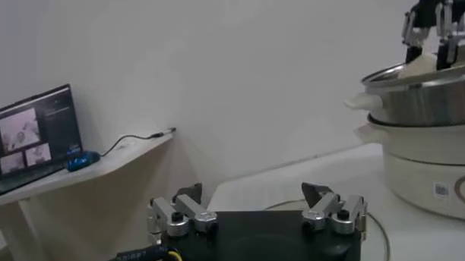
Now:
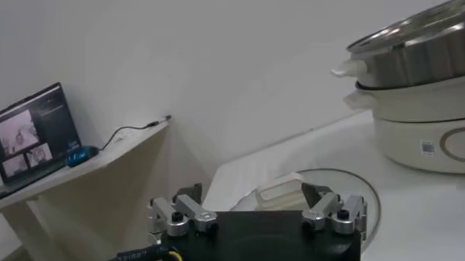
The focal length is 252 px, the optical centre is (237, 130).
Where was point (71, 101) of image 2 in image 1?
[77, 103]
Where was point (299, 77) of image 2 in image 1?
[308, 102]
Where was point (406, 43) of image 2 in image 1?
[423, 84]
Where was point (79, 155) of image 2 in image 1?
[80, 160]
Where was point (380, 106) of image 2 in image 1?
[392, 142]
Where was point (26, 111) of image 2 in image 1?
[32, 110]
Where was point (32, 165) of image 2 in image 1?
[29, 164]
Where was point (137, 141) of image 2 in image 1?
[140, 151]
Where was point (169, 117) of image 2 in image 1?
[173, 129]
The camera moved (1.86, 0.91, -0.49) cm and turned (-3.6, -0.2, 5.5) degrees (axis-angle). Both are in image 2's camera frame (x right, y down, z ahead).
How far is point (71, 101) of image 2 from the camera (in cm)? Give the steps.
In image 1: (77, 103)
Lens distortion: small
Without the rotation = (77, 103) rotated by (3.6, 0.2, -5.5) degrees = (75, 103)
Disparity in x = 75 − 71 = 4 px, too small to triangulate
Depth by eye ≈ 84.6 cm
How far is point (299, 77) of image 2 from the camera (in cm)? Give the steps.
In image 1: (308, 102)
Lens distortion: small
Without the rotation = (308, 102) rotated by (3.6, 0.2, -5.5) degrees = (306, 79)
Disparity in x = 306 − 299 = 7 px, too small to triangulate
Depth by eye ≈ 75.3 cm
